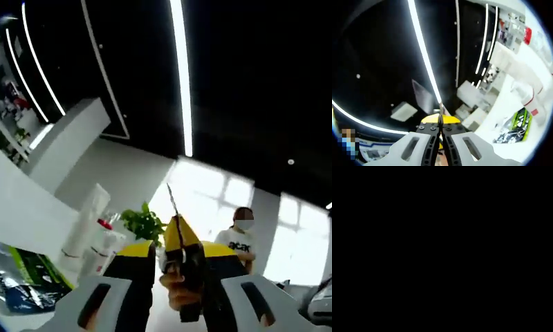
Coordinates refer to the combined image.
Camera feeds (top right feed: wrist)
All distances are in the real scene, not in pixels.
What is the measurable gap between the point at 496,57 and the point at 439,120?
167 mm

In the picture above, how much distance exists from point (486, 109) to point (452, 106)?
3.38 meters

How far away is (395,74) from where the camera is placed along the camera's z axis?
1855mm

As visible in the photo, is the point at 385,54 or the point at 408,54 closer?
the point at 385,54

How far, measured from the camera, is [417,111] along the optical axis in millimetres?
3339

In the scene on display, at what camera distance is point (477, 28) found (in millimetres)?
2665

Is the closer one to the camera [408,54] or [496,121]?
[496,121]

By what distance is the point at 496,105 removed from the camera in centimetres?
46.6

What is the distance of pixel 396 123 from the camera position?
107.41 inches

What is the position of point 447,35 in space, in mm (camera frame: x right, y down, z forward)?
(204, -1651, 2175)

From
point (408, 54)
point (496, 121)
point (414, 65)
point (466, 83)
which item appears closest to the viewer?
point (496, 121)

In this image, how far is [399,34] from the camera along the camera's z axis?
50.71 inches

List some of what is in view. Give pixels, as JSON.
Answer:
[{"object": "green sachet", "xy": [518, 124]}]

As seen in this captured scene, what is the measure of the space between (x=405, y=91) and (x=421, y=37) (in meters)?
1.87

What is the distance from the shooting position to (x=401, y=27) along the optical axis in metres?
1.21

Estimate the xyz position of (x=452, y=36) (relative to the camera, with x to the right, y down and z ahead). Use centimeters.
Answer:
(40.8, -172.5, 230.2)

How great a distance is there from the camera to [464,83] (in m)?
4.74

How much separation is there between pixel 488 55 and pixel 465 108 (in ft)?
14.88
